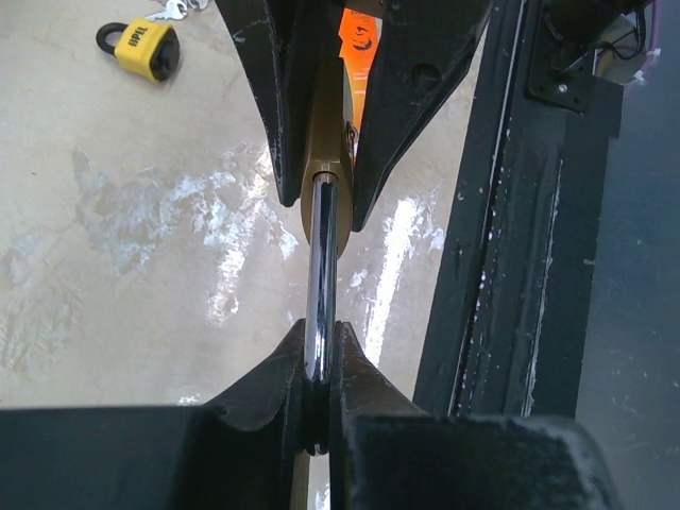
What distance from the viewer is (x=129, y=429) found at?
32 mm

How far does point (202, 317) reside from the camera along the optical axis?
343mm

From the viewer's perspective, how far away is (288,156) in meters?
0.146

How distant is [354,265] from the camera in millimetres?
373

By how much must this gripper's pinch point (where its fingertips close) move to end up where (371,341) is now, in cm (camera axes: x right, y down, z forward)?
(3.0, 4.8, 21.4)

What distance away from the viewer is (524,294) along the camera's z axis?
38.9 cm

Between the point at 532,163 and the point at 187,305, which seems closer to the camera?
the point at 187,305

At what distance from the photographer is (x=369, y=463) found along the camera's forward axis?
31mm

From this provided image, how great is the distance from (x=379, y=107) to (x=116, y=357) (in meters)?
0.309

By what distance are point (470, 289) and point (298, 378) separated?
0.320 metres

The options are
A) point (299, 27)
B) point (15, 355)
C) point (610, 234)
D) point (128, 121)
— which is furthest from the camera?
point (610, 234)

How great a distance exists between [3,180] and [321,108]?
347 mm

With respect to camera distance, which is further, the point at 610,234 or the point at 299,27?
the point at 610,234

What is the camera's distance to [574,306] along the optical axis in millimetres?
393

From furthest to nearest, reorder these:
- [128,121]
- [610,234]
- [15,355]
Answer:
[610,234] → [128,121] → [15,355]

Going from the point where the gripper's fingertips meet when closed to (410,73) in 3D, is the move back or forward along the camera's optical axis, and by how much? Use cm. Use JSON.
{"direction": "back", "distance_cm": 4.4}

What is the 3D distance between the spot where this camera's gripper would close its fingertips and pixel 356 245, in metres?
0.232

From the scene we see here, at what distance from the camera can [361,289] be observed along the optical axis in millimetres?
370

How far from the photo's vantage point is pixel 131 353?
329 millimetres

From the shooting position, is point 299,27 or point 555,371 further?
point 555,371

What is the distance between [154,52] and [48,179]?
139 mm

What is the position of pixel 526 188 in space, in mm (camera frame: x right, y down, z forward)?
(180, -70, 412)

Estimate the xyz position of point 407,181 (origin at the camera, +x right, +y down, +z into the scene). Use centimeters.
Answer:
(5.8, -7.4, 39.7)

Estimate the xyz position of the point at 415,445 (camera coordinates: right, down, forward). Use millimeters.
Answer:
(5, 15, 32)

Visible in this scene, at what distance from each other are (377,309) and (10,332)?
0.293m

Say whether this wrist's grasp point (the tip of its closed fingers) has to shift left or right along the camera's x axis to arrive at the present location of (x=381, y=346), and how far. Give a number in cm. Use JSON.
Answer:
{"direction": "right", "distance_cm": 3.9}

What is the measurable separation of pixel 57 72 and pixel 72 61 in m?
0.017
